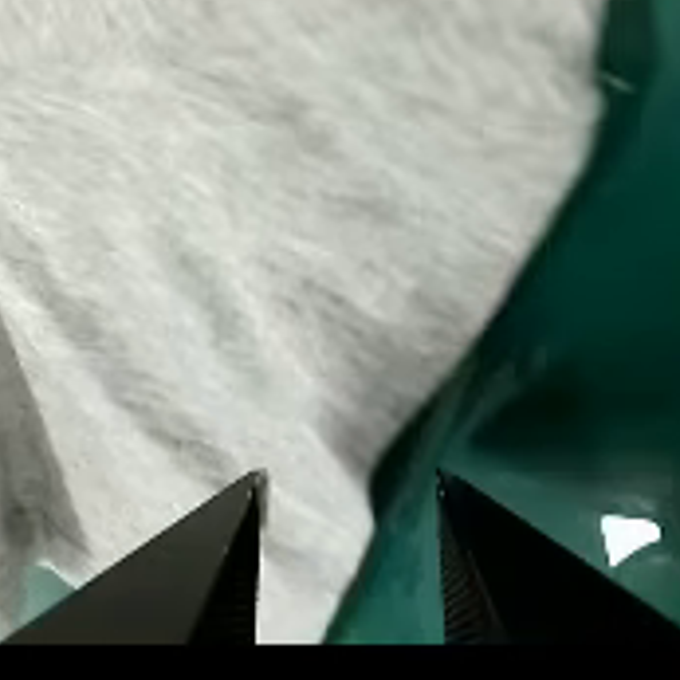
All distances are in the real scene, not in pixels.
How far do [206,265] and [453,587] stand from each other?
0.242ft

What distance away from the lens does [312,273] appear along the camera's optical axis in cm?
14.7

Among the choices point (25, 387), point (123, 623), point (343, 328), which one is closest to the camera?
point (123, 623)

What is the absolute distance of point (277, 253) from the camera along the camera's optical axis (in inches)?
5.83

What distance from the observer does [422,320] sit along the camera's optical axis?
14.3 cm

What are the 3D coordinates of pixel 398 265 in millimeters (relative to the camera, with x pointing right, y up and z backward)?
(9, 11, -139)

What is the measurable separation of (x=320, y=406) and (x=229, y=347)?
0.021 metres

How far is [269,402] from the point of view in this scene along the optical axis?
0.171 meters

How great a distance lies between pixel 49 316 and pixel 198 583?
9.0 centimetres

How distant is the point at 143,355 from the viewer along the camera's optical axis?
182 mm

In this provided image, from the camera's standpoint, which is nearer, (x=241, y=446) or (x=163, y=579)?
(x=163, y=579)

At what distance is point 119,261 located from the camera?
0.169 metres

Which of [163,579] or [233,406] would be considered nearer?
[163,579]

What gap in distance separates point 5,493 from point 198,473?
0.243 feet

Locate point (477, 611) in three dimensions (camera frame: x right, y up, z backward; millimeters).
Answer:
(23, -45, -149)

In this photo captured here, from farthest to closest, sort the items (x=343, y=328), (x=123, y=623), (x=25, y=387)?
(x=25, y=387)
(x=343, y=328)
(x=123, y=623)

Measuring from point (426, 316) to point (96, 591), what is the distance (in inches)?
2.52

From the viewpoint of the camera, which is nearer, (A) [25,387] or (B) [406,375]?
(B) [406,375]

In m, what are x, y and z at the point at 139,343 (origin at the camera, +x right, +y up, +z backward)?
(-0.041, -0.001, -0.181)

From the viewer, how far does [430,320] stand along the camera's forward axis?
0.142m

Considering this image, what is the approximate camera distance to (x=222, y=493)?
153 millimetres

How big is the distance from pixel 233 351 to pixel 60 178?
4.5 centimetres

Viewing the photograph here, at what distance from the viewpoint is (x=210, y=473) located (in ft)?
0.632
